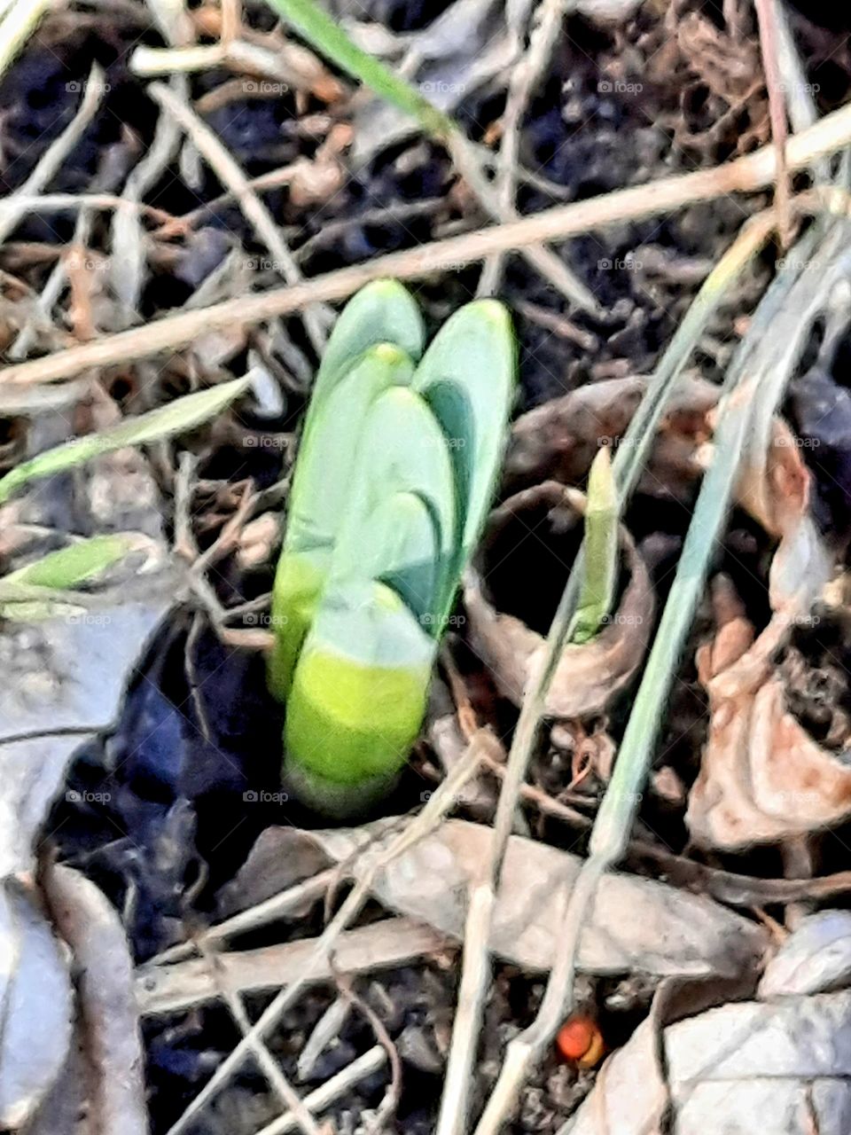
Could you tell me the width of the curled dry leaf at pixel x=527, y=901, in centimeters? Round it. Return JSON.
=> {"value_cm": 1}
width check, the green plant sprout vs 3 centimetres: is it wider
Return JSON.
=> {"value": false}
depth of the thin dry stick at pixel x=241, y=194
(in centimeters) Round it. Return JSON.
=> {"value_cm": 23}
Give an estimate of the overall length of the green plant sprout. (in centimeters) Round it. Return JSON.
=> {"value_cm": 5}
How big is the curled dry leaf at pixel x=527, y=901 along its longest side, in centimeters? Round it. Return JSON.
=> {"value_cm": 5}
